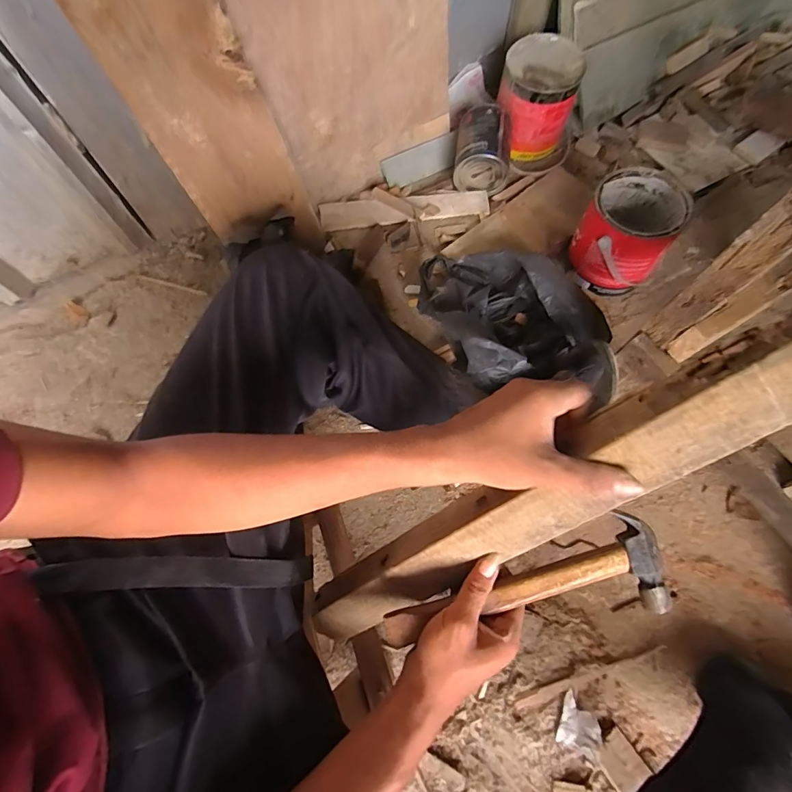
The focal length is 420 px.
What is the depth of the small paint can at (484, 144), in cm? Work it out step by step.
Opposite edges: (486, 103), (479, 190)
Physical span ≈ 17.8 cm
Apparent span = √((486 − 479)² + (190 − 103)²) = 87 px
Depth = focal length × physical span ÷ apparent span = 420 × 17.8 ÷ 87 = 85.9 cm
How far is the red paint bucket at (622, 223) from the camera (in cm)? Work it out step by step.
Opposite edges: (669, 173), (585, 286)
Physical span ≈ 25.0 cm
Apparent span = √((669 − 585)² + (286 − 173)²) = 141 px
Depth = focal length × physical span ÷ apparent span = 420 × 25.0 ÷ 141 = 74.5 cm
